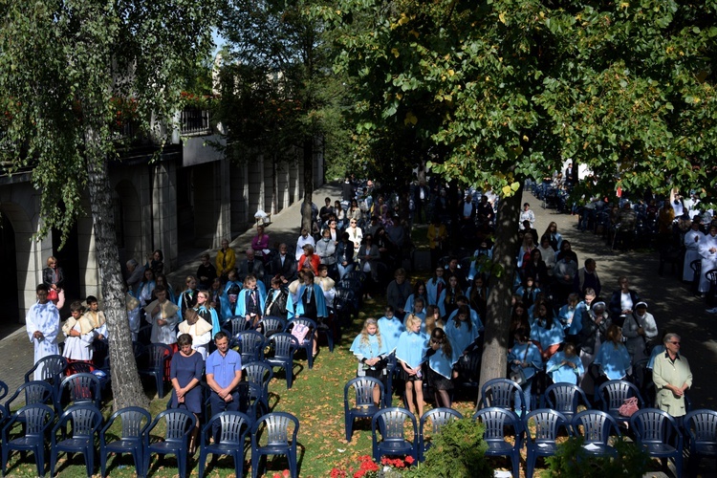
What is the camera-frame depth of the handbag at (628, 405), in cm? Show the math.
Edge pixels: (629, 397), (629, 417)
Real span parallel to the image plane ≈ 26.2 cm
Span in the image = 417 - 397 = 20 px
Focal length ≈ 880 px
Distance from the camera = focal length · real span / span in the image = 880 · 26.2 / 20 = 1152.8 cm
